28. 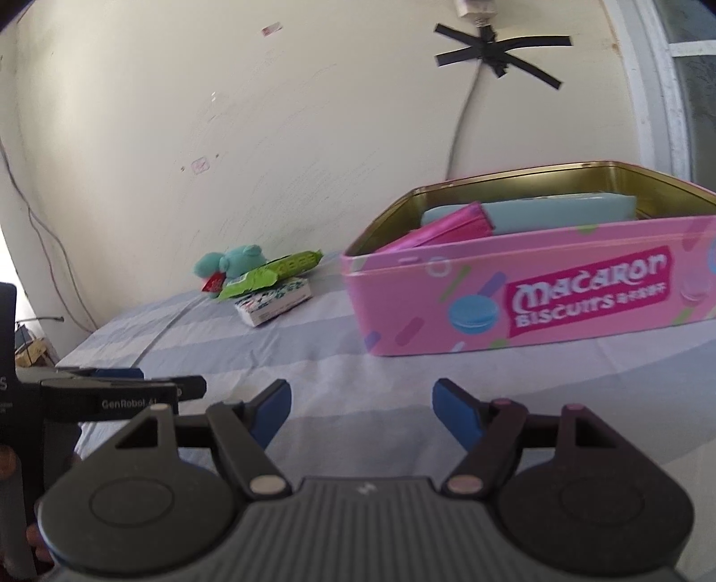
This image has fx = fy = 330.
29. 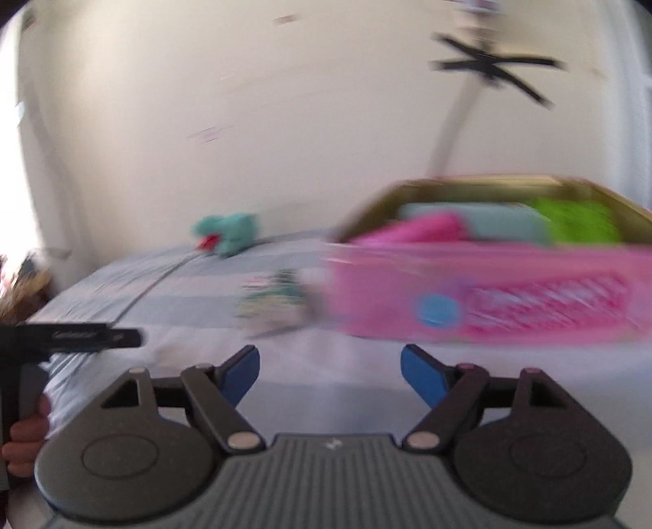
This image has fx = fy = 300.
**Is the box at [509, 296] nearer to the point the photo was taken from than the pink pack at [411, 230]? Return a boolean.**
true

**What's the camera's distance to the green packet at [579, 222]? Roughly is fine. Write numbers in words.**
nineteen centimetres

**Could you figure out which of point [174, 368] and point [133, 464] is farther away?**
point [174, 368]

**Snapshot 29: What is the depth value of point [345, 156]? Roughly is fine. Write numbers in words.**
forty-seven centimetres

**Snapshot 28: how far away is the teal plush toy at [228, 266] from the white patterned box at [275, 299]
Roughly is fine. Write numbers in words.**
sixteen centimetres

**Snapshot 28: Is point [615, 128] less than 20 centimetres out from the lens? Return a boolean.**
false

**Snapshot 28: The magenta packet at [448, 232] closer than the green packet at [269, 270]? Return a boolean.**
true

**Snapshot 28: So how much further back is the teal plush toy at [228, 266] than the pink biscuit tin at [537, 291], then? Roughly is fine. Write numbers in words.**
twenty-eight centimetres

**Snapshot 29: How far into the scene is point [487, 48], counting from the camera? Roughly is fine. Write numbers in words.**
thirty-three centimetres

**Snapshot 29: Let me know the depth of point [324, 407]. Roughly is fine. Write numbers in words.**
seventeen centimetres

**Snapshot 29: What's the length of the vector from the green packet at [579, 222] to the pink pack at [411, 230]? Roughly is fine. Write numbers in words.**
sixteen centimetres

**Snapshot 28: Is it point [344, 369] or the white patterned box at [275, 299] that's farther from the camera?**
the white patterned box at [275, 299]

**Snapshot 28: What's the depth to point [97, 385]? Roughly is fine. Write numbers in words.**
fourteen centimetres

